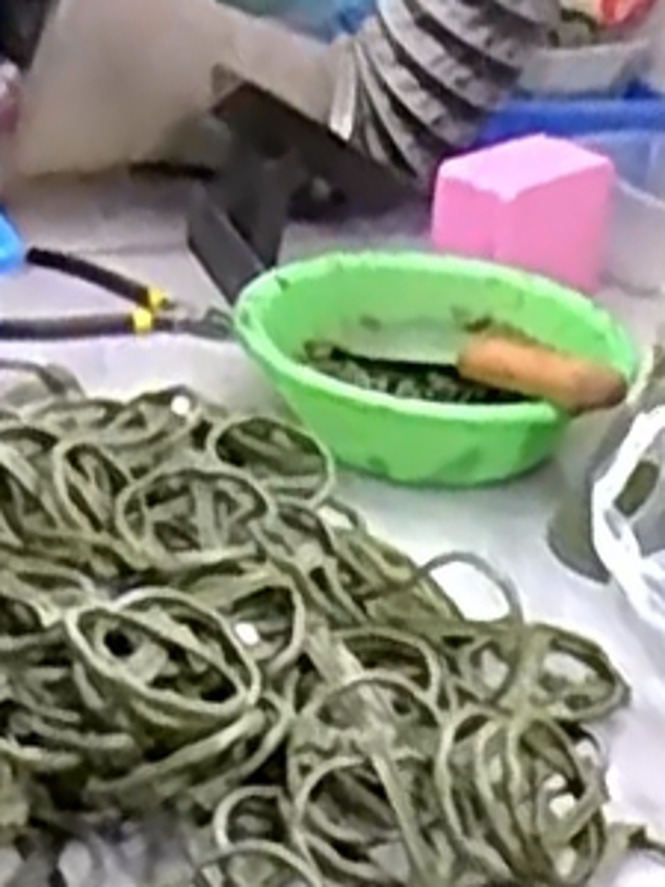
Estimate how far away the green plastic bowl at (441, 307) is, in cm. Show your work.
Opposite edges: (232, 312), (637, 370)
Real size ≈ 21.3 cm
Apparent size = √((637 − 232)² + (370 − 312)²) = 409 px
Focal length ≈ 1800 px
Depth = focal length × real size / apparent size = 1800 × 21.3 / 409 = 93.7 cm
